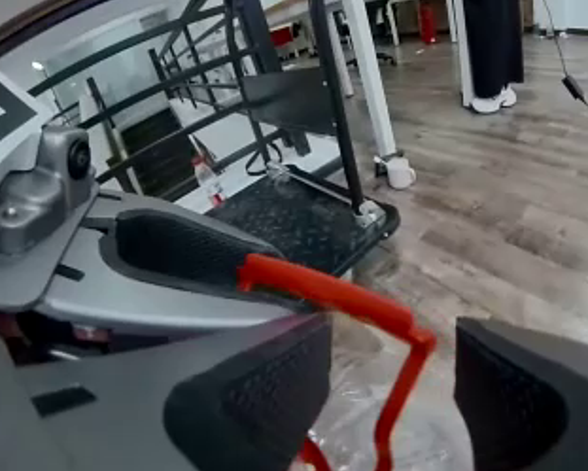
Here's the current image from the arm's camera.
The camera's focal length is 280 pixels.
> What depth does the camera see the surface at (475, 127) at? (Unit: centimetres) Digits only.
109.1
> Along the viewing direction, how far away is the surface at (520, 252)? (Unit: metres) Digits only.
0.588
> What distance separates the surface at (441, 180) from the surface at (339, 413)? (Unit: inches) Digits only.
32.0
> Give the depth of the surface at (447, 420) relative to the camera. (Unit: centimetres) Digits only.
45.2
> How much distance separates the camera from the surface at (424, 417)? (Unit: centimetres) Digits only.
47.8
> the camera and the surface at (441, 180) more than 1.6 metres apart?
No.
